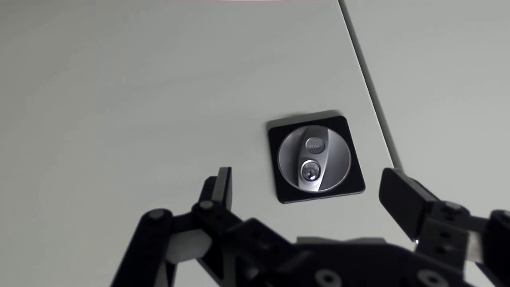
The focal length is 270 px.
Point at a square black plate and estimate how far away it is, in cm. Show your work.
Location: (289, 194)
Opposite edges: (272, 166), (355, 153)
Size in pixels = √((355 - 272)² + (166 - 153)²) = 84 px
Physical size ≈ 8.7 cm
Depth = focal length × physical size / size in pixels = 270 × 8.7 / 84 = 28.0 cm
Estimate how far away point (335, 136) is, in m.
0.290
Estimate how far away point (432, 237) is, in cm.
8.9
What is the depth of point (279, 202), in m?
0.279
